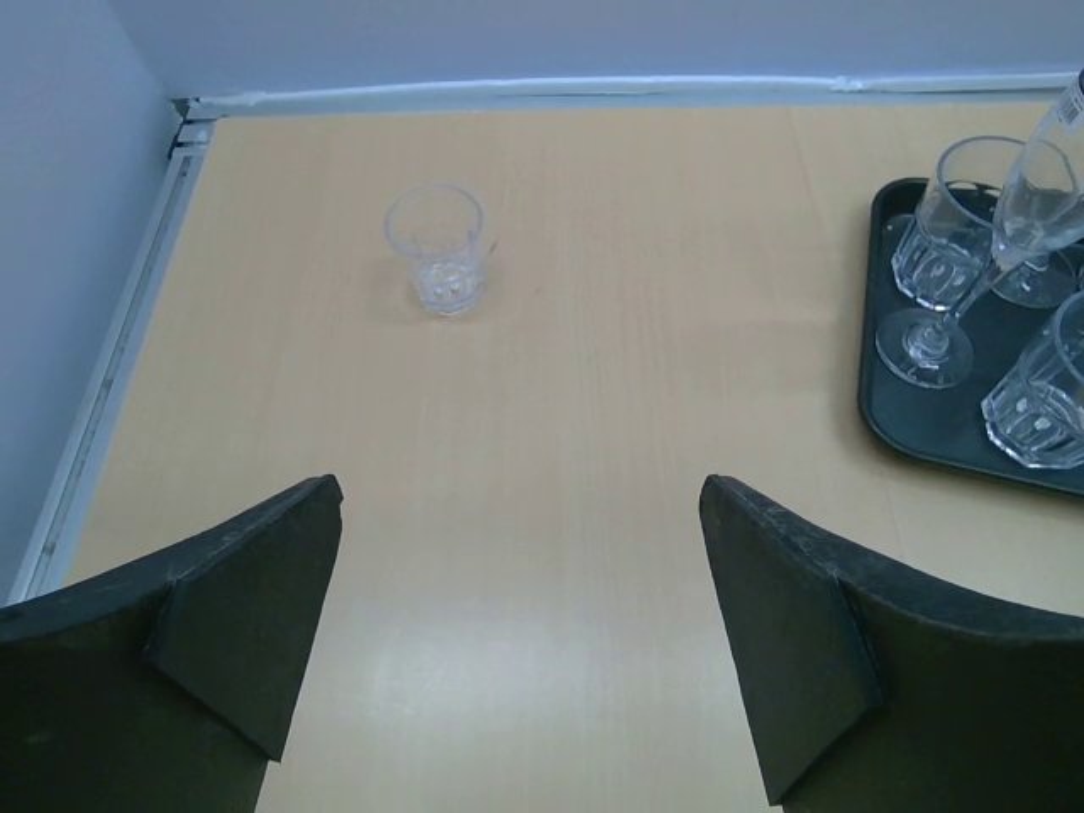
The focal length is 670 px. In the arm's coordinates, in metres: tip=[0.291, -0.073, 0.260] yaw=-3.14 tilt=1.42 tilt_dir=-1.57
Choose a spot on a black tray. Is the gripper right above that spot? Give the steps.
Black tray: pixel (932, 424)
Where the gripper would land: (547, 675)
Gap right in the picture ≈ 0.250 m
Gap up in the picture ≈ 0.148 m
Picture right, in the arm's axes = (cos(yaw), sin(yaw)) = (cos(-3.14), sin(-3.14)) = (-1.000, -0.002)
Picture up, in the arm's axes = (-sin(yaw), cos(yaw)) = (0.002, -1.000)
Move = gap right * picture right + gap up * picture up = 0.250 * (-1.000, -0.002) + 0.148 * (0.002, -1.000) = (-0.250, -0.148) m
Target = tip + move = (0.291, -0.073) + (-0.250, -0.148) = (0.041, -0.221) m
Length of the move = sqrt((-0.250)^2 + (-0.148)^2) = 0.291 m
Lined up (within 0.02 m)? 0.291 >= 0.02, so no
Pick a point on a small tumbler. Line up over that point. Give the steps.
Small tumbler: pixel (434, 224)
Where the gripper would land: (547, 675)
Gap right in the picture ≈ -0.083 m
Gap up in the picture ≈ 0.313 m
Picture right, in the arm's axes = (cos(yaw), sin(yaw)) = (cos(-3.14), sin(-3.14)) = (-1.000, -0.002)
Picture up, in the arm's axes = (-sin(yaw), cos(yaw)) = (0.002, -1.000)
Move = gap right * picture right + gap up * picture up = -0.083 * (-1.000, -0.002) + 0.313 * (0.002, -1.000) = (0.084, -0.313) m
Target = tip + move = (0.291, -0.073) + (0.084, -0.313) = (0.375, -0.386) m
Length of the move = sqrt(0.084^2 + (-0.313)^2) = 0.324 m
Lined up before moving (within 0.02 m)? 0.324 >= 0.02, so no
